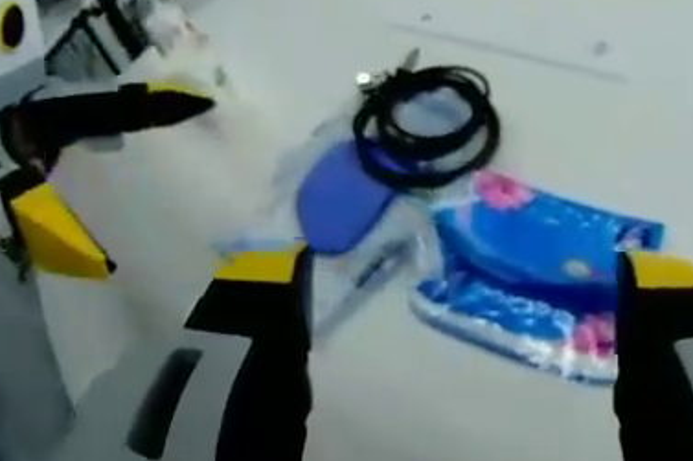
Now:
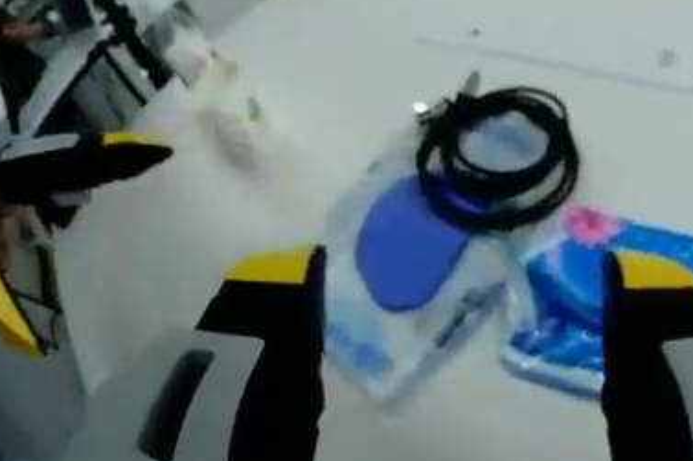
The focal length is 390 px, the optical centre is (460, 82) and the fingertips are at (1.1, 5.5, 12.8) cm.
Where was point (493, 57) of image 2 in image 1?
[438, 39]
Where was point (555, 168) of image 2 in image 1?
[475, 137]
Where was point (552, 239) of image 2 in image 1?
[463, 199]
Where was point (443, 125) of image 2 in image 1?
[382, 96]
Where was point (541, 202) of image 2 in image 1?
[461, 167]
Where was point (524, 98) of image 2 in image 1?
[456, 75]
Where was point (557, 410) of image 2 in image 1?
[461, 358]
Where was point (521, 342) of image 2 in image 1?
[428, 289]
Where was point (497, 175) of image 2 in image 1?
[423, 140]
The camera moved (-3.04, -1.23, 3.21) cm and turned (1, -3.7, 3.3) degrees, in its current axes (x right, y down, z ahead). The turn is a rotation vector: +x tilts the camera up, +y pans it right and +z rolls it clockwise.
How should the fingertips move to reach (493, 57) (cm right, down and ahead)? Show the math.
In image 1: (438, 39)
Lens distortion: small
Without the rotation = (438, 39) rotated by (-1, 3.7, -3.3) degrees = (461, 47)
Parallax in x = 461 − 493 = -32 px
Pixels from centre = 461 − 460 = 1 px
Depth = (focal length × move right − pixels from centre × move ahead) / parallax = (390 × (-3.04) − 1 × 3.21) / (-32) = (-1185.6 − 3.21) / (-32) = -1188.81 / (-32) = 37.2 cm
Right of the camera = (x − centre x) × depth / focal length = (493 − 460) × 37.2 / 390 = 3.1 cm
Down from the camera = (y − centre y) × depth / focal length = (57 − 82) × 37.2 / 390 = -2.4 cm
From the fingertips = (right, down, depth) − fingertips = (3.1, -2.4, 37.2) − (1.1, 5.5, 12.8) = (2.0, -7.9, 24.4) cm
Is that point where the fingertips would close? no
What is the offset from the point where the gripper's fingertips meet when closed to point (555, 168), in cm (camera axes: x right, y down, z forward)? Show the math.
In image 1: (475, 137)
Lens distortion: small
Without the rotation = (475, 137) rotated by (-1, 3.7, -3.3) degrees = (504, 143)
Parallax in x = 504 − 555 = -51 px
Pixels from centre = 504 − 460 = 44 px
Depth = (focal length × move right − pixels from centre × move ahead) / parallax = (390 × (-3.04) − 44 × 3.21) / (-51) = (-1185.6 − 141.24) / (-51) = -1326.84 / (-51) = 26.0 cm
Right of the camera ≈ 6.6 cm
Down from the camera ≈ 6.0 cm
From the fingertips = (right, down, depth) − fingertips = (6.6, 6.0, 26.0) − (1.1, 5.5, 12.8) = (5.5, 0.5, 13.2) cm
Is that point where the fingertips would close? no
